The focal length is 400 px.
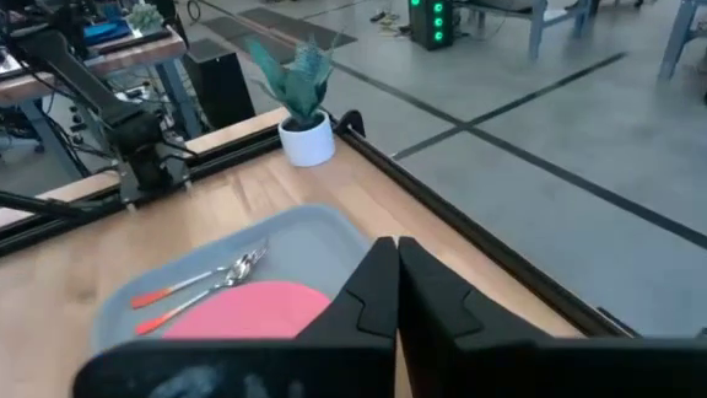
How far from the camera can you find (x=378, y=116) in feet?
9.122

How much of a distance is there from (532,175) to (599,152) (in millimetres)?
417

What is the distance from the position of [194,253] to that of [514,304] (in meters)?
0.434

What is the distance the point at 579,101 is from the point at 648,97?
390 mm

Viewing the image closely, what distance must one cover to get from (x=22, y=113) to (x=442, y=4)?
3068 millimetres

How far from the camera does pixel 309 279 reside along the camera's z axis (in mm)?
531

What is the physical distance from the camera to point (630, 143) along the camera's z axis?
211.2 cm

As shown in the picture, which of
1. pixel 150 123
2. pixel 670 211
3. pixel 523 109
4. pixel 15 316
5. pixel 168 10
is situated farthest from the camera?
pixel 168 10

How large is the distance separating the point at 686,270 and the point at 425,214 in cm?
139.2

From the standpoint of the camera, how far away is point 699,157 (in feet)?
6.308

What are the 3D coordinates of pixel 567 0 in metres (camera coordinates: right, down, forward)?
(1.970, -1.823, 3.638)

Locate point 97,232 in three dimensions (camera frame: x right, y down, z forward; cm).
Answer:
(-44.5, 5.9, 69.6)

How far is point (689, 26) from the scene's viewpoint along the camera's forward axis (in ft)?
8.160

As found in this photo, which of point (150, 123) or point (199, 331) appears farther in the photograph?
point (150, 123)

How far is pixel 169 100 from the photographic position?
2076mm

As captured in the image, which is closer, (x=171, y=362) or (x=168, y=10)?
(x=171, y=362)

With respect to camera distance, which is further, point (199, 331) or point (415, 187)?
point (415, 187)

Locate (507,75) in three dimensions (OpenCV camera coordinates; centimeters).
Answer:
(116.2, -93.1, 301.1)

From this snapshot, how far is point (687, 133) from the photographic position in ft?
6.868

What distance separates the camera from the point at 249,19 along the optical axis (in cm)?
512.8

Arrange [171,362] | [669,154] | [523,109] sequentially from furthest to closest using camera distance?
[523,109] → [669,154] → [171,362]

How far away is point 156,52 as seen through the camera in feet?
5.725

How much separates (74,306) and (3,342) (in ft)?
0.284
